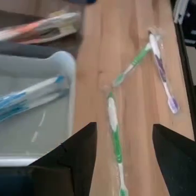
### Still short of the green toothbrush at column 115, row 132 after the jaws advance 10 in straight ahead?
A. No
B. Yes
A.

